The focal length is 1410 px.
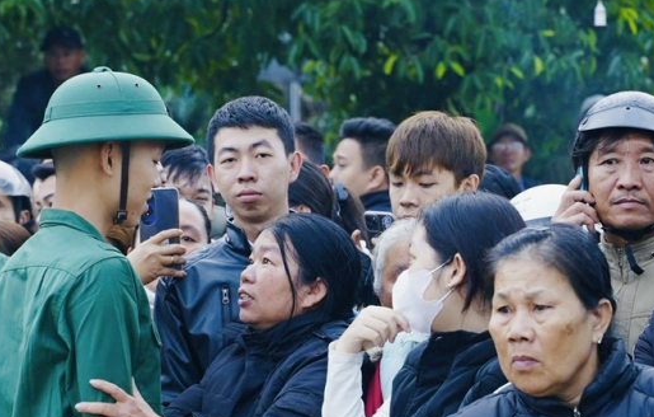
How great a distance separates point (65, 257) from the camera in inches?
144

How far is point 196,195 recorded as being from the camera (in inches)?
256

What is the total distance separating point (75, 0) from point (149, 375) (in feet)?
26.9

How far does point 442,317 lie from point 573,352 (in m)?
0.62

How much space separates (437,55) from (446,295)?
21.1ft

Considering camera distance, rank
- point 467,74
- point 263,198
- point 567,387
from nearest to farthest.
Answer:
point 567,387, point 263,198, point 467,74

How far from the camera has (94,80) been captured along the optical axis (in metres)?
3.85

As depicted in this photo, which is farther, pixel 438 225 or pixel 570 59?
pixel 570 59

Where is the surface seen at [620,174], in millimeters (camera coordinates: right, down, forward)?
(891, -102, 4249)

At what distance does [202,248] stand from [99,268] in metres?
1.49

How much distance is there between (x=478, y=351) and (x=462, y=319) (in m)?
0.12

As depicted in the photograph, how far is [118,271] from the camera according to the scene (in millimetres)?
3630

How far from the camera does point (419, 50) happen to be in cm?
1032

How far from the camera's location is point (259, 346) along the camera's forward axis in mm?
4174

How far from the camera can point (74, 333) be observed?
11.8 feet

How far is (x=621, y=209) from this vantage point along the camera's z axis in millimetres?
4230

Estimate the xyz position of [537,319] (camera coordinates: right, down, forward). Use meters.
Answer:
(0.47, 0.25, 3.13)

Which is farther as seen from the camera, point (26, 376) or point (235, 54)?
point (235, 54)

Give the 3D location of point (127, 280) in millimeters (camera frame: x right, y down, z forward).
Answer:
(-515, 186, 3652)

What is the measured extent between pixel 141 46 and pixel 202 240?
20.8 feet

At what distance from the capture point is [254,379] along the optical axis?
4.14 m

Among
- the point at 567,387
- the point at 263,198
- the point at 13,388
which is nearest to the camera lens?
the point at 567,387
